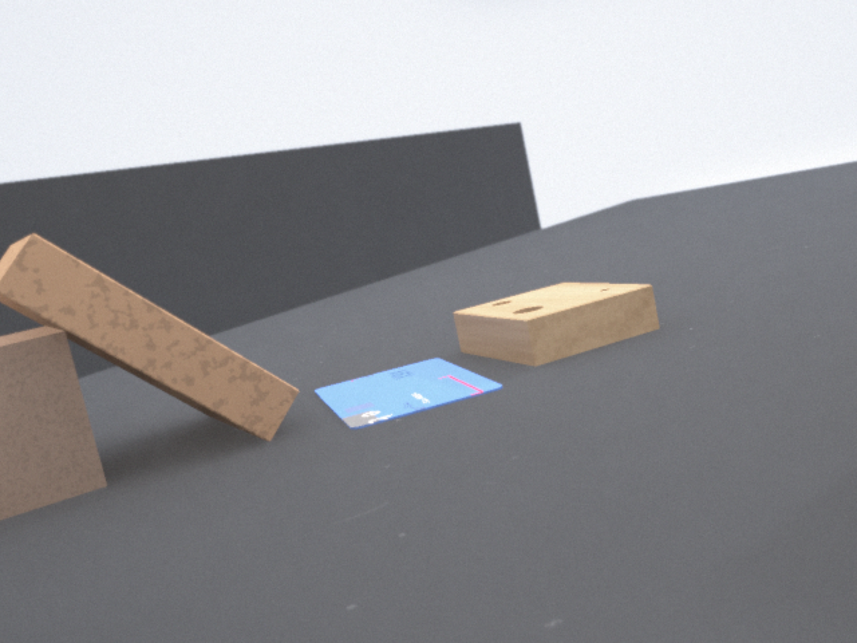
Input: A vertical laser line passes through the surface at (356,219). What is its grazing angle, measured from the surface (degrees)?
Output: 0°
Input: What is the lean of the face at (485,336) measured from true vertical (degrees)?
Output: 0°
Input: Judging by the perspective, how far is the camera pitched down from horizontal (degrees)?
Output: 8°
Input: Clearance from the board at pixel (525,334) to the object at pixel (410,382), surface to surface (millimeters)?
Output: 12 mm
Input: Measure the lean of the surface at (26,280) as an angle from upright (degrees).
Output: 0°
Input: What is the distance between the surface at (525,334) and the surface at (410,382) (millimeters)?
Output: 49 mm
